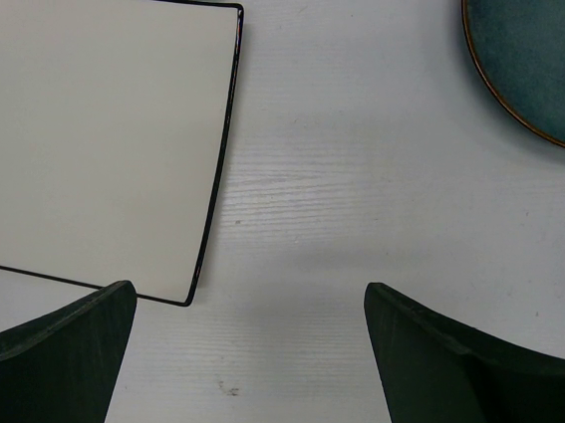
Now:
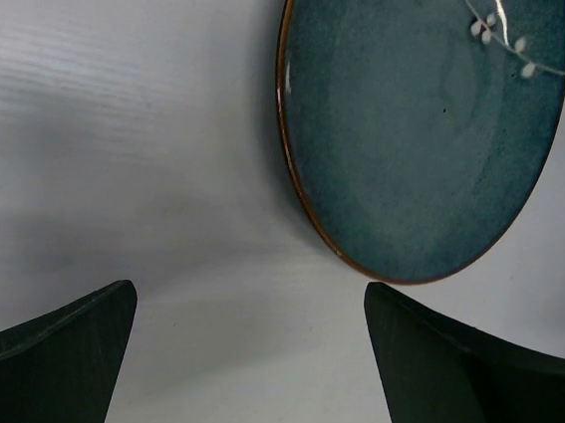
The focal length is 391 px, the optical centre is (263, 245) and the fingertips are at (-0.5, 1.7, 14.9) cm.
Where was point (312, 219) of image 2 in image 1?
[504, 106]
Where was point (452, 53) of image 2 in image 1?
out of view
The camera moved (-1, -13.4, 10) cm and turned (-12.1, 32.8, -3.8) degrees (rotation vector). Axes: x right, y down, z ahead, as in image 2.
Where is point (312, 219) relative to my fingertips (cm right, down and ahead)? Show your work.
In image 1: (504, 106)
Lens distortion: small
With the camera's turn undone = (504, 106) rotated by (12.1, -32.8, 3.8) degrees = (274, 44)
Parallax in y = 44 - 219 = -175 px
Pixels from centre = 44 - 245 = -201 px
Depth = (focal length × move down - pixels from centre × move ahead) / parallax = (391 × (-13.4) - (-201) × 10) / (-175) = (-5239.4 - (-2010)) / (-175) = -3229.4 / (-175) = 18.5 cm
Right of the camera = (x - centre x) × depth / focal length = (312 - 263) × 18.5 / 391 = 2.3 cm
Down from the camera = (y - centre y) × depth / focal length = (219 - 245) × 18.5 / 391 = -1.2 cm
Offset = (right, down, depth) - fingertips = (2.3, -1.2, 18.5) - (-0.5, 1.7, 14.9) = (2.8, -2.9, 3.6) cm
Between the fingers? no
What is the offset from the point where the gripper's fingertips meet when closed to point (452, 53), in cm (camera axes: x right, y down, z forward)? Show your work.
In image 1: out of view, so can't triangulate
Estimated depth ≈ 21.9 cm
Right of the camera ≈ 10.8 cm
Down from the camera ≈ -10.9 cm
Offset = (right, down, depth) - fingertips = (10.8, -10.9, 21.9) - (-0.5, 1.7, 14.9) = (11.3, -12.6, 7.0) cm
Between the fingers? no
